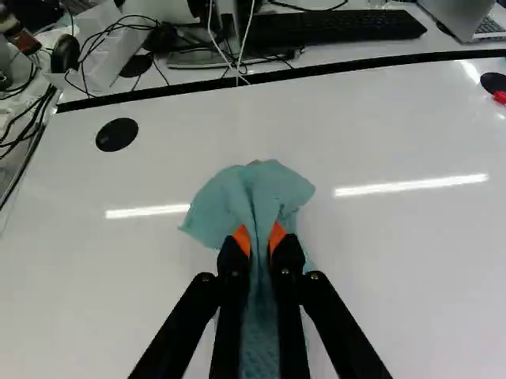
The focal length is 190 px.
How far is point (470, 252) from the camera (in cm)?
25.8
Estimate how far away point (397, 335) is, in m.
0.22
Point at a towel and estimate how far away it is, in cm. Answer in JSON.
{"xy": [258, 193], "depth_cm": 16.6}
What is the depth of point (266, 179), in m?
0.18
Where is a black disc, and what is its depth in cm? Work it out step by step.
Position in the image: (120, 132)
Edges: (96, 145), (137, 125)
Span in the image = √((137 - 96)² + (145 - 125)²) = 46 px
Physical span ≈ 8.9 cm
Distance from the camera = focal length · physical span / span in the image = 190 · 8.9 / 46 = 36.8 cm
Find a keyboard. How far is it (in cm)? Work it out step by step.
Position in the image: (301, 29)
Edges: (249, 32), (418, 21)
Span in the image = √((418 - 249)² + (32 - 21)²) = 169 px
Physical span ≈ 41.4 cm
Distance from the camera = focal length · physical span / span in the image = 190 · 41.4 / 169 = 46.5 cm
